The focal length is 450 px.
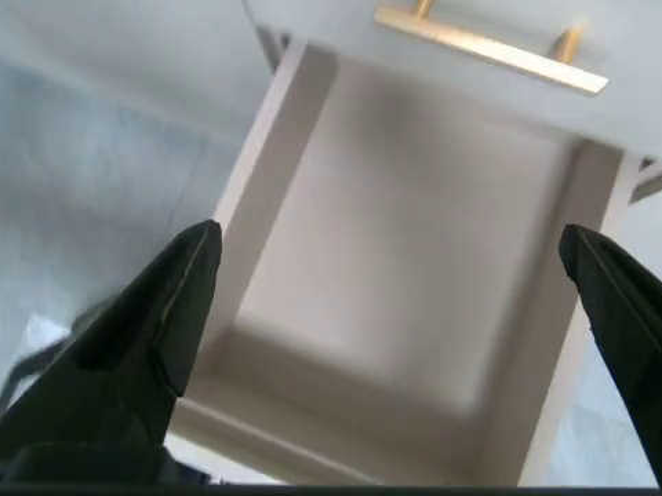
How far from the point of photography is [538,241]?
1.773 feet

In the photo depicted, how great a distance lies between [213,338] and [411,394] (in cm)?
23.8

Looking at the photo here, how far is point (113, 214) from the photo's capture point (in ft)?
3.160

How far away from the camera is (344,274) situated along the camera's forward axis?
0.549 metres

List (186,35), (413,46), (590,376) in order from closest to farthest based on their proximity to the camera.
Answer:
(413,46) < (186,35) < (590,376)

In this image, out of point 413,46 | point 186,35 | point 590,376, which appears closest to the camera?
point 413,46

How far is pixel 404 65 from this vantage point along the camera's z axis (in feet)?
1.247

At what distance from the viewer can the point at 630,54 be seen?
0.267 m

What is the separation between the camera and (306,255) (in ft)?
1.816

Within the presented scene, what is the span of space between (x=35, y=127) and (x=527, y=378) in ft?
3.519

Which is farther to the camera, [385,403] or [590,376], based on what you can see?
[590,376]

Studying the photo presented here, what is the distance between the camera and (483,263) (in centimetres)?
54.2

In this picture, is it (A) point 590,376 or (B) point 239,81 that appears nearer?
(B) point 239,81

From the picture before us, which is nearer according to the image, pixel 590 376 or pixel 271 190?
pixel 271 190

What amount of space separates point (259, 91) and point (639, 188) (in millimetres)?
437

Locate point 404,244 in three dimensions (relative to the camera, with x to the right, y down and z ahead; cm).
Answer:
(9.1, -0.5, 55.1)

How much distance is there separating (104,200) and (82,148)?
0.127 metres

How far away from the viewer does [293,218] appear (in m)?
0.557

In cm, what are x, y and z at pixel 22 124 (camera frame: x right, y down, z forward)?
(-65.7, -26.5, 100.3)

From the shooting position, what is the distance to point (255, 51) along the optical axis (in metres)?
0.458

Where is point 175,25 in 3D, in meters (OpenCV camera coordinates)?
(-0.158, -0.228, 0.469)

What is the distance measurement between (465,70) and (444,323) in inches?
11.59

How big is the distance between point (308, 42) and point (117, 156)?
69.0 centimetres
